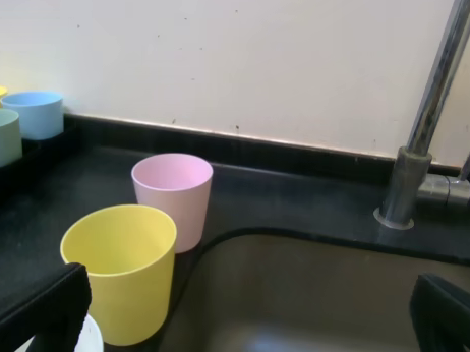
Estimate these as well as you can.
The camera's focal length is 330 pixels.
If the robot's other arm moved the yellow cup at (120, 240) into line with this gripper, toward which side of the image would it move it?
(1) left (2) right
(2) right
In camera terms, the target is the pink cup at (172, 175): what left/right, up/down and forward/back move should the tap at (414, 184) make to get there?
(1) right by 26.8 centimeters, then up by 1.1 centimeters, then back by 2.5 centimeters (2) left by 26.8 centimeters, then up by 1.1 centimeters, then back by 2.5 centimeters
(2) left by 26.8 centimeters, then up by 1.1 centimeters, then back by 2.5 centimeters
Toward the tap, does the yellow cup at (120, 240) need to move up or down in the image?
(1) down (2) up
(2) up
